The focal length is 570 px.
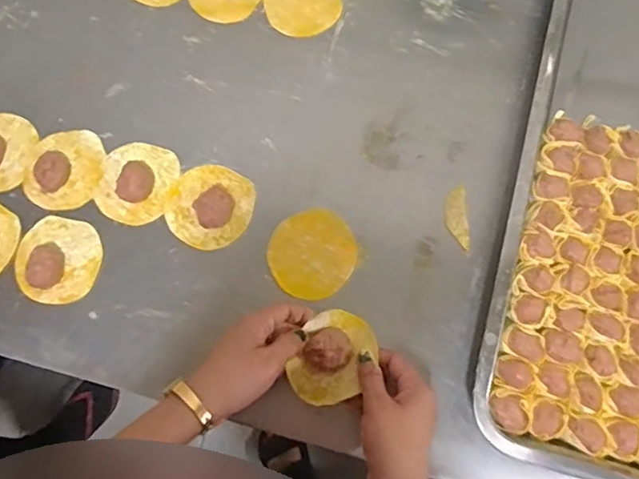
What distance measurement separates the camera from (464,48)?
58.0cm

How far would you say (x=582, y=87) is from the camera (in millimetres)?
833

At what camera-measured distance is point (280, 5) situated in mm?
598

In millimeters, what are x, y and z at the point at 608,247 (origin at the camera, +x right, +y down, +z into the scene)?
(254, 7, 505)

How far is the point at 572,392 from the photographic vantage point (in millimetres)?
479

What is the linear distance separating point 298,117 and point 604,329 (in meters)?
0.339

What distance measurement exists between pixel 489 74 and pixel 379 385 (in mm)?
330

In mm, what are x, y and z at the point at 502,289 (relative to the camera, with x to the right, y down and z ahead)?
(152, 41, 482)

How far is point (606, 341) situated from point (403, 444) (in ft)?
0.658

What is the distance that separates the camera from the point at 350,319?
0.508m

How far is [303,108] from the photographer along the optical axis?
1.884 ft

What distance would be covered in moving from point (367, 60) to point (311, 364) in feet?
1.002

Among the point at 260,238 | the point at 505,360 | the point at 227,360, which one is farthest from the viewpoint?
the point at 260,238

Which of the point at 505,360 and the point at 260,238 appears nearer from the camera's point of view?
the point at 505,360

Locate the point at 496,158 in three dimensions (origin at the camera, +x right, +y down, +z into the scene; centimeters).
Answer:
(17.4, -8.1, 56.1)

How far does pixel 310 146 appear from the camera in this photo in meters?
0.568

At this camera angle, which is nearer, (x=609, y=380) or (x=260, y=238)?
(x=609, y=380)

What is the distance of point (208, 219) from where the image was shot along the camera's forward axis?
53.9 cm

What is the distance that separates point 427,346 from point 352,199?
15.3cm

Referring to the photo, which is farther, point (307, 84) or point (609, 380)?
point (307, 84)

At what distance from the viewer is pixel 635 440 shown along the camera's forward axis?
1.536 feet

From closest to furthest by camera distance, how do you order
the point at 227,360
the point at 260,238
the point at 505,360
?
1. the point at 227,360
2. the point at 505,360
3. the point at 260,238

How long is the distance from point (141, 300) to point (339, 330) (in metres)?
0.188
